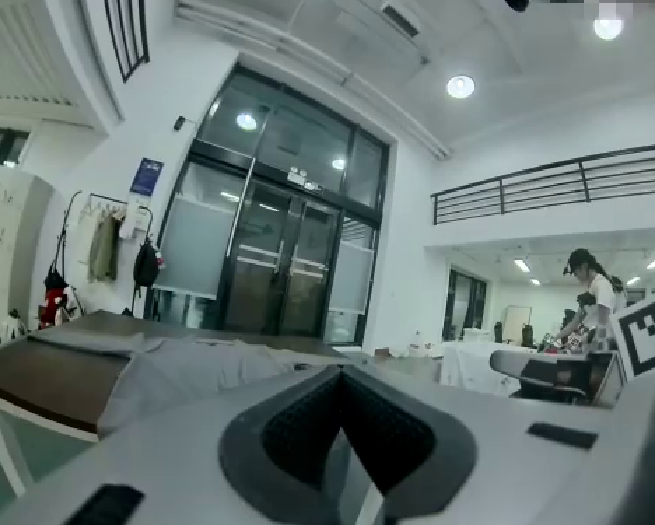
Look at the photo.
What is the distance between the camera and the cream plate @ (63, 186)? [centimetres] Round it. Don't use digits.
Not in this picture.
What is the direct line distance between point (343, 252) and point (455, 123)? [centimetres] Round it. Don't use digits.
Three hundred ninety-three centimetres.
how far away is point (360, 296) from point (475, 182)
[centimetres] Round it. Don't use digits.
Three hundred twenty-eight centimetres.
